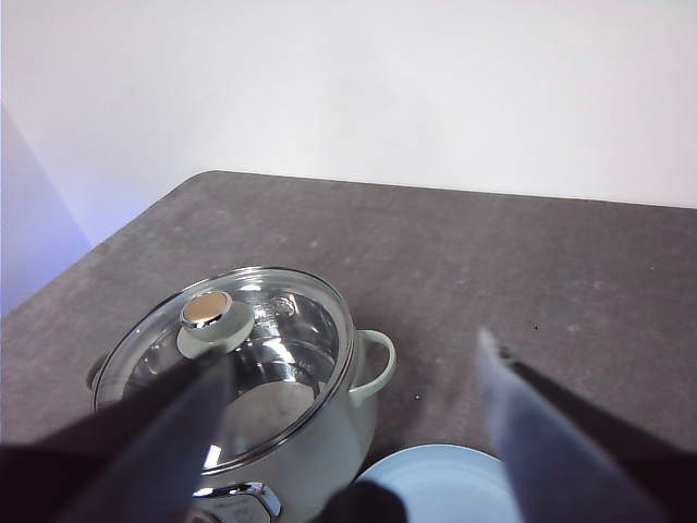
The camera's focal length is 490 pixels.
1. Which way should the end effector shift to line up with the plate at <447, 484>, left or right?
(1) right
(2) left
(1)
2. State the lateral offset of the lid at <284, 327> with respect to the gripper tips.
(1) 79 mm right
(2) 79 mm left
(2)
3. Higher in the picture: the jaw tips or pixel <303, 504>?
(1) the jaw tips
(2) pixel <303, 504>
(1)
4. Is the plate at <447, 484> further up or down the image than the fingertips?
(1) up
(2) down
(2)
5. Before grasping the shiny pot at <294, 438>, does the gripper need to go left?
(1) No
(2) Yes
(2)
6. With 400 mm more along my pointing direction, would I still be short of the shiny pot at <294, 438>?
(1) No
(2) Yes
(1)
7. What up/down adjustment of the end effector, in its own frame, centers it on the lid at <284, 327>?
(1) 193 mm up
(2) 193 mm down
(2)
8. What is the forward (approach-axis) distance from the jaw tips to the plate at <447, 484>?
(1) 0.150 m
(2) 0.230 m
(2)
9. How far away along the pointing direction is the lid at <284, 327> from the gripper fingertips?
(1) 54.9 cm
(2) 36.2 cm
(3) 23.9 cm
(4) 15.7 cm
(2)
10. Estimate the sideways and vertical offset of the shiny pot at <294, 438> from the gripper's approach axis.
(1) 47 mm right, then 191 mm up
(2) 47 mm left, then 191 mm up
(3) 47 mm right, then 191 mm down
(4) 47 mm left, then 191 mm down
(4)
